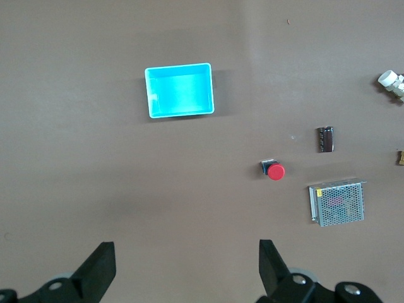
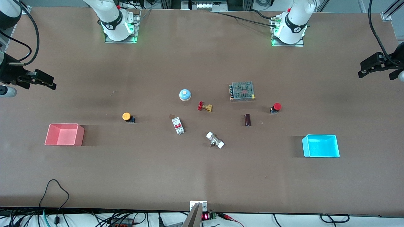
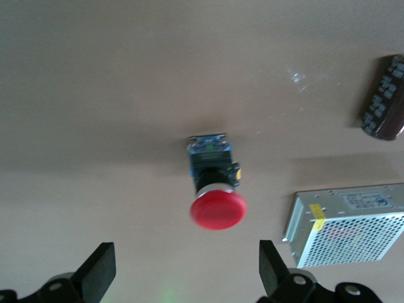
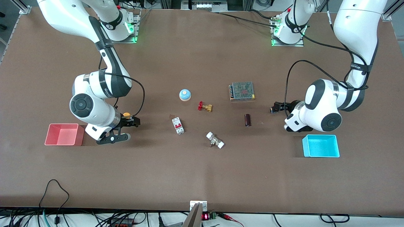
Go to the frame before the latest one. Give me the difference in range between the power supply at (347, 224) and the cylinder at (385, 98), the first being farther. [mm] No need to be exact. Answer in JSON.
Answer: {"answer_mm": 62}
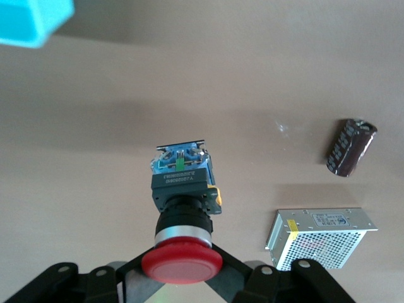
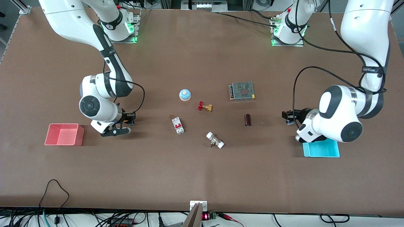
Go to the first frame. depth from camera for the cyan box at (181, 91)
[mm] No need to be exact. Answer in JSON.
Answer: {"answer_mm": 604}
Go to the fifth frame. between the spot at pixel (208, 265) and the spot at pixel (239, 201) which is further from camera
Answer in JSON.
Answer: {"answer": "spot at pixel (239, 201)"}
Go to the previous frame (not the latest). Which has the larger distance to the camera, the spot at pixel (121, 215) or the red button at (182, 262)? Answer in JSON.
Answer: {"answer": "spot at pixel (121, 215)"}
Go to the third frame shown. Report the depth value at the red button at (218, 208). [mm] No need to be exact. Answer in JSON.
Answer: {"answer_mm": 163}
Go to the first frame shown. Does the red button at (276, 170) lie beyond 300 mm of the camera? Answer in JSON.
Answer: {"answer": true}
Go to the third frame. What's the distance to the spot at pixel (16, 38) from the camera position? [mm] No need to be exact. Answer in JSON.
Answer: {"answer_mm": 158}
